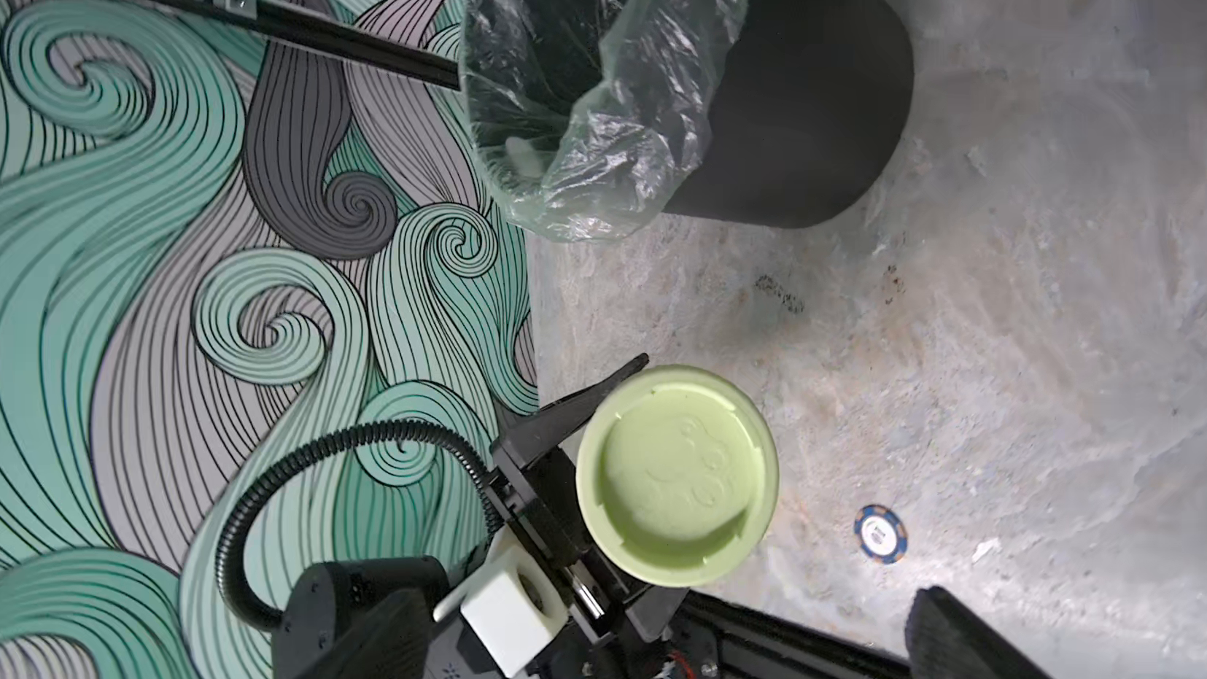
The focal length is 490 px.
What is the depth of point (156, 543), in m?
0.55
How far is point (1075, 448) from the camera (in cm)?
29.0
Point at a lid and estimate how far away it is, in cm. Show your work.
Position in the image: (676, 461)
Edge pixels: (611, 559), (743, 393)
Apparent size = sqrt((743 - 611)^2 + (559 - 393)^2) = 212 px
Actual size: about 7.8 cm
Distance from the camera = focal length * actual size / apparent size = 490 * 7.8 / 212 = 18.0 cm
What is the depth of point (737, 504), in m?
0.19
